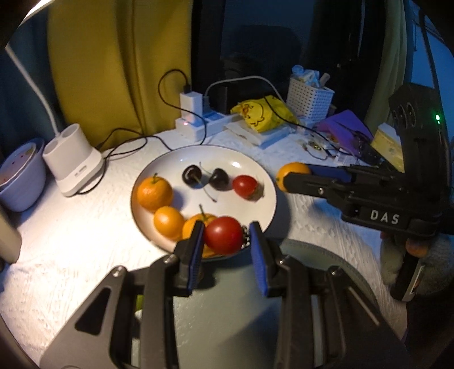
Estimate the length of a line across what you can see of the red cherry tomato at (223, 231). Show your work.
Real size ≈ 2.5 cm
Edges: (223, 216), (223, 255)
Size in the image = 255 - 216 = 39 px
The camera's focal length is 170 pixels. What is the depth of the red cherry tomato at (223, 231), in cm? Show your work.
Distance from the camera = focal length × real size / size in the image = 170 × 2.5 / 39 = 10.9 cm
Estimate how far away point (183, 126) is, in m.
0.328
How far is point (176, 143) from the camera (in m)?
0.319
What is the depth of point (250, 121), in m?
0.322
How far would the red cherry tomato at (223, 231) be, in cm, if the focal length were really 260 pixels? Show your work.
Distance from the camera = focal length × real size / size in the image = 260 × 2.5 / 39 = 16.7 cm
